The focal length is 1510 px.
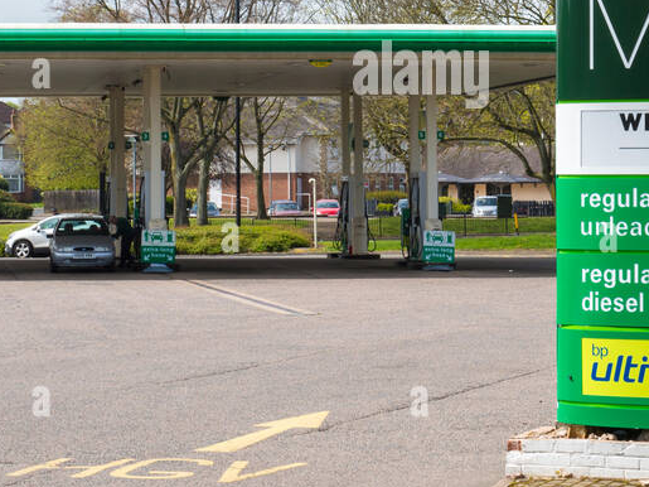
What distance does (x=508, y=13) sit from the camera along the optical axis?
165 ft

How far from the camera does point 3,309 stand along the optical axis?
2529 cm

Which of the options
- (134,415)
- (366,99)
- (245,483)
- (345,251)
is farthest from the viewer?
(366,99)

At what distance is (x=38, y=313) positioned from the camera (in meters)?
24.4

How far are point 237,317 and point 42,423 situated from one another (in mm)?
10505

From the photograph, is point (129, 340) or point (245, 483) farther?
point (129, 340)

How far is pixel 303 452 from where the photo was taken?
1103 centimetres

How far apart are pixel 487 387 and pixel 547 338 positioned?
5.20 metres

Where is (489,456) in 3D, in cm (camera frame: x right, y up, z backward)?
(117, -149, -1074)

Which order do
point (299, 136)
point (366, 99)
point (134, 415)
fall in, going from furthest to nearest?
point (299, 136) > point (366, 99) > point (134, 415)

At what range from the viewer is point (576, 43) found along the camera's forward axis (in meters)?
9.81

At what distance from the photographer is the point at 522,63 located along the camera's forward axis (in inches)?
1415

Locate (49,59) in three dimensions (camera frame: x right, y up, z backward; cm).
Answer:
(-621, 416, -3451)

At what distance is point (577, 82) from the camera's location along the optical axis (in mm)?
9840

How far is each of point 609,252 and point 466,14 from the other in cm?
4224

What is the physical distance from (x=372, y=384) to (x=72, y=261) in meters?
22.8

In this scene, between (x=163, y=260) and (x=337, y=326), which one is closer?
(x=337, y=326)

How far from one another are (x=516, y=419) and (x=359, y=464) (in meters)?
2.35

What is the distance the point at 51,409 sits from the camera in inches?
529

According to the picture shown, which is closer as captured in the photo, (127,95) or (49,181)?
(127,95)

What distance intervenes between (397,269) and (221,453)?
86.4 ft

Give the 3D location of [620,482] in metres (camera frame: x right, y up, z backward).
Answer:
(1.81, -1.46, -9.26)

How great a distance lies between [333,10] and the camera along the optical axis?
58350mm
